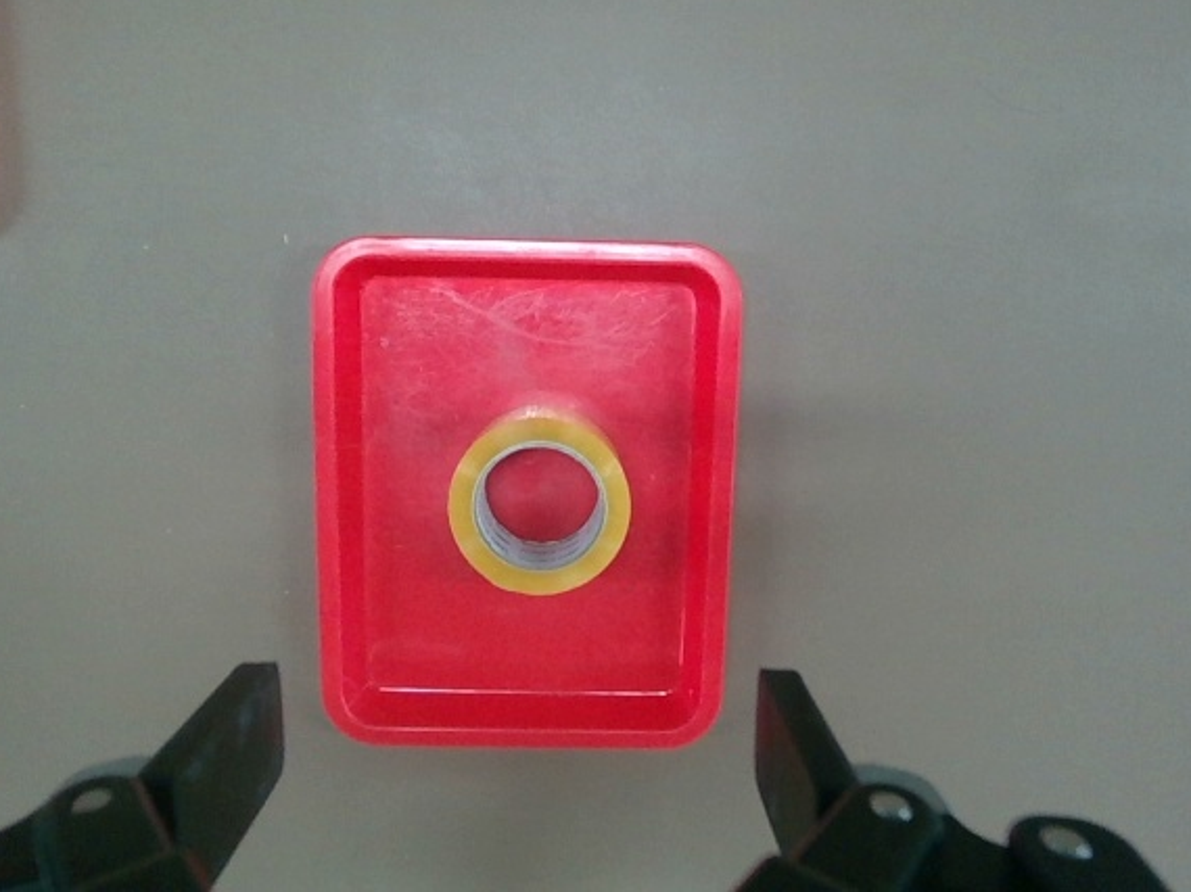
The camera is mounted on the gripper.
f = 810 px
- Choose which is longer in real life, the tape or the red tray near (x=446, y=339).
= red tray
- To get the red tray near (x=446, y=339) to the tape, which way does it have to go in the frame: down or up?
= down
